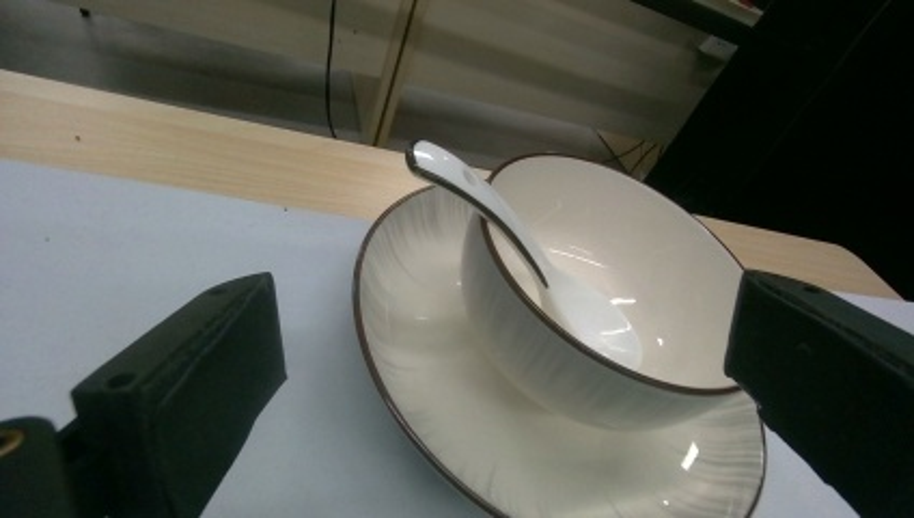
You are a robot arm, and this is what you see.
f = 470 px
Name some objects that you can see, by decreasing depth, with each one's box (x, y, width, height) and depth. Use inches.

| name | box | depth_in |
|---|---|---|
| white bowl | [461, 155, 281, 275] | 7.8 |
| white plate | [354, 188, 411, 330] | 6.8 |

